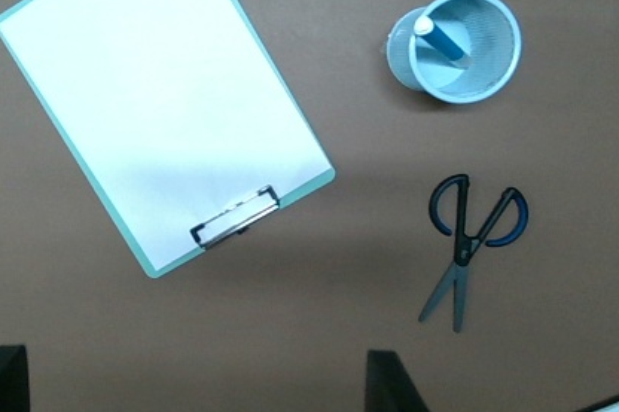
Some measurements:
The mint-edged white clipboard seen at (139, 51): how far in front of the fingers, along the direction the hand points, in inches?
It's 17 inches.

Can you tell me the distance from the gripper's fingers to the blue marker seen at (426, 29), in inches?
14 inches away.

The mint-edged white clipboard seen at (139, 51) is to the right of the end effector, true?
No.

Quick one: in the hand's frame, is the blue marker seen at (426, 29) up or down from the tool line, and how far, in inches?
The gripper should go 5 inches up.

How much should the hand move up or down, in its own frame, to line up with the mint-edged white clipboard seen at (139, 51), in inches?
It's 4 inches up in the gripper's frame.

